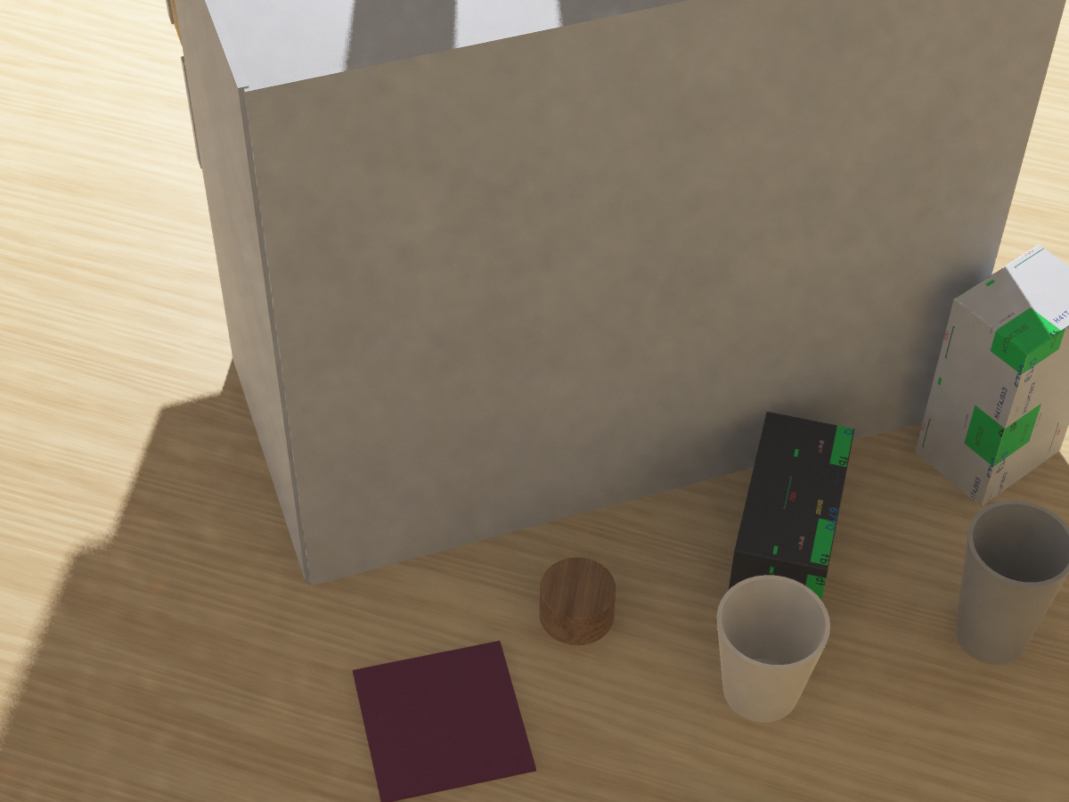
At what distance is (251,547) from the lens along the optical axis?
4.368 ft

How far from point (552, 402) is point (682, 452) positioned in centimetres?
13.4

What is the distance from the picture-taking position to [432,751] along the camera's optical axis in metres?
1.220

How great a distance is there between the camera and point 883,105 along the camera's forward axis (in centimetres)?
115.0

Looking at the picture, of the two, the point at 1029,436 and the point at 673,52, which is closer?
the point at 673,52

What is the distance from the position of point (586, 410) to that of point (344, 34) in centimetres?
35.5

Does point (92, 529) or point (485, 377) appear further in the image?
point (92, 529)

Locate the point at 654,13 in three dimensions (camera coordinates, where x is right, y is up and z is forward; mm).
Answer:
(66, 213, 1035)

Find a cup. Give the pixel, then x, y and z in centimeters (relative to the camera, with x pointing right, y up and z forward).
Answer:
(771, 636), at (15.7, -15.7, 125.4)

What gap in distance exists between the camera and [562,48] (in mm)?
1031

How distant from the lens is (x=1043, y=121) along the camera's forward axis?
5.399 ft

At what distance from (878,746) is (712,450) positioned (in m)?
0.245

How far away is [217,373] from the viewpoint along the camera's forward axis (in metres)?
1.440

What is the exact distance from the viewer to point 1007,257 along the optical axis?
5.031 feet

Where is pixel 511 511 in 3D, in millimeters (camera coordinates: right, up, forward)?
(-16, -78, 1325)

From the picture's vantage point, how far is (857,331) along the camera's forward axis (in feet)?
4.285

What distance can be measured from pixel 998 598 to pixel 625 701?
25.1 cm

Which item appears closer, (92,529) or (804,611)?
(804,611)
